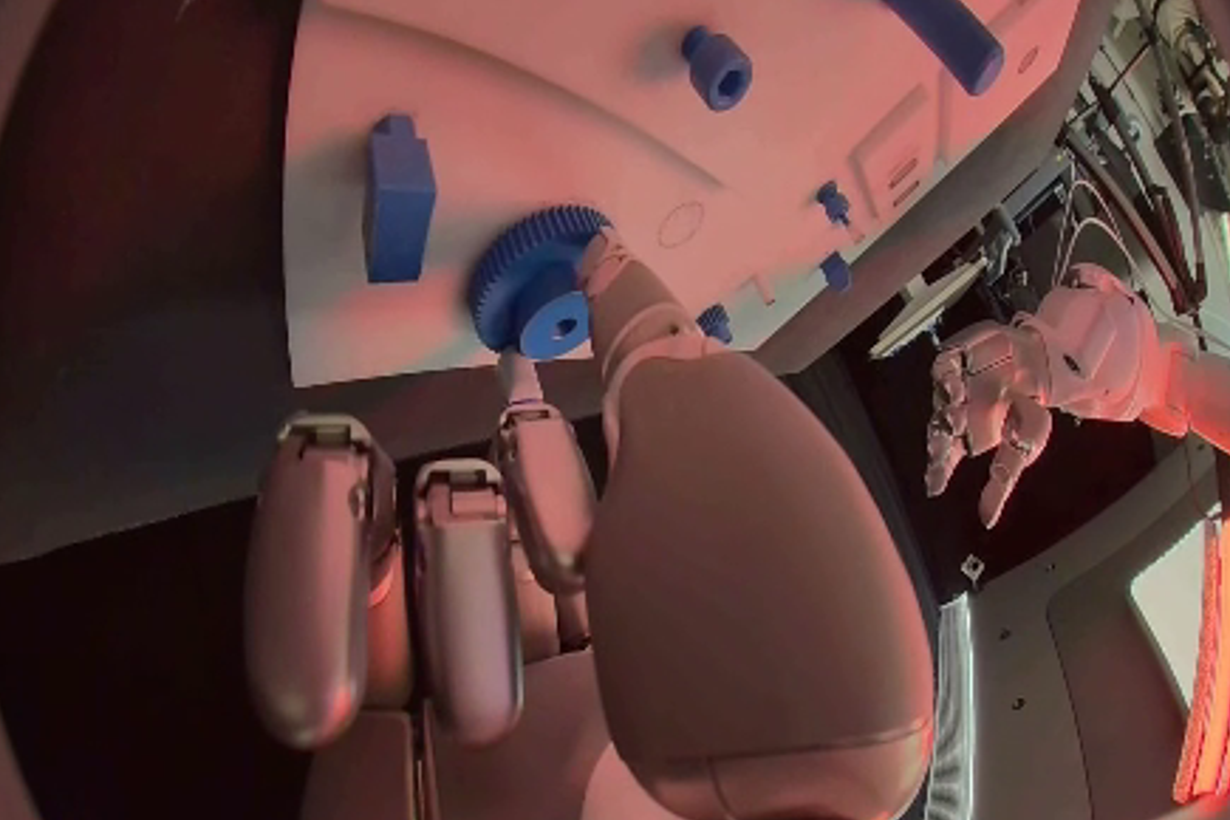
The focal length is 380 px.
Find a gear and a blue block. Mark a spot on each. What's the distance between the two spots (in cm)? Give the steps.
Gear: at (535, 284), depth ~ 12.0 cm
Blue block: at (400, 199), depth ~ 6.0 cm
Difference across the image ~ 1.4 cm
Depth difference = 12.0 - 6.0 = 6.0 cm
Straight-line distance = sqrt(difference across the image**2 + depth difference**2) = sqrt(1.4**2 + 6.0**2) = 6.2 cm
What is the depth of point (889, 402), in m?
1.920
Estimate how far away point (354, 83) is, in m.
0.055
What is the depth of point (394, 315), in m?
0.115
